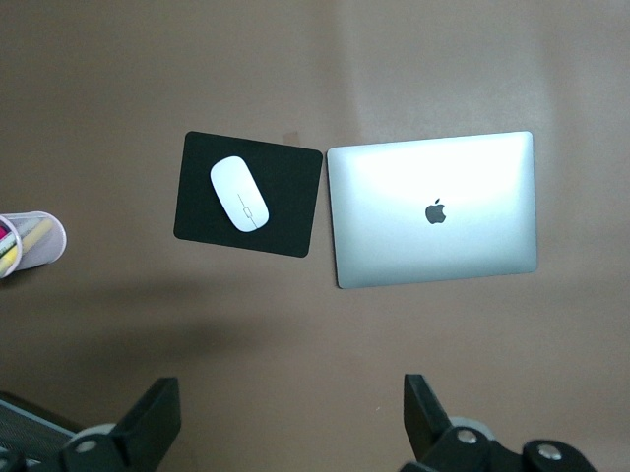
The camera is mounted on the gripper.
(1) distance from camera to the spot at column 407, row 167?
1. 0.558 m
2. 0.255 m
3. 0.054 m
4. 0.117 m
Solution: 1. 0.558 m
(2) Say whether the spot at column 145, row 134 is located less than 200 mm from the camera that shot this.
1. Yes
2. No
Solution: 2. No
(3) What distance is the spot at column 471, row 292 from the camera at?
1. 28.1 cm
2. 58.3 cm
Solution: 2. 58.3 cm
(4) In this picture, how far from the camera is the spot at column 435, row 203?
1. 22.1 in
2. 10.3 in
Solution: 1. 22.1 in
